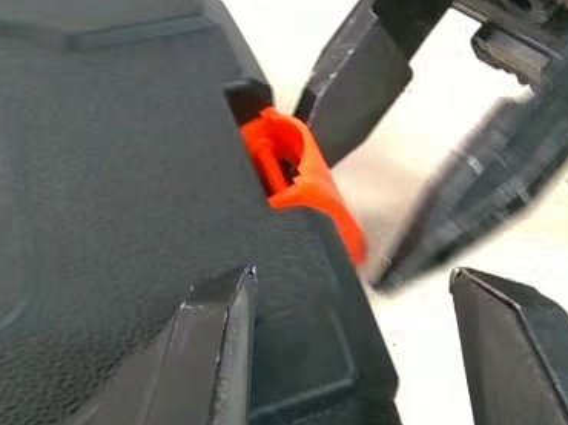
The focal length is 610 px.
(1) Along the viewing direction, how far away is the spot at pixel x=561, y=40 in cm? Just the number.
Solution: 12.8
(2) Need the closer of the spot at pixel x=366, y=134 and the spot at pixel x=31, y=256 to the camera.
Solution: spot at pixel x=31, y=256
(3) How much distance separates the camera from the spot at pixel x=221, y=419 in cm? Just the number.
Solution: 6.8
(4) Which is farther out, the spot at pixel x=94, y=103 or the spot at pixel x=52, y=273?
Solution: spot at pixel x=94, y=103
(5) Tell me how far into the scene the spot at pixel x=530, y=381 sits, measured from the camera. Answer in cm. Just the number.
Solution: 7.0
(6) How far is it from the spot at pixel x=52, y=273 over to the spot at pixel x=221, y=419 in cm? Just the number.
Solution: 4.8
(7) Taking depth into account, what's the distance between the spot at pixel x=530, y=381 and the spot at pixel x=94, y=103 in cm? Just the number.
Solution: 9.7
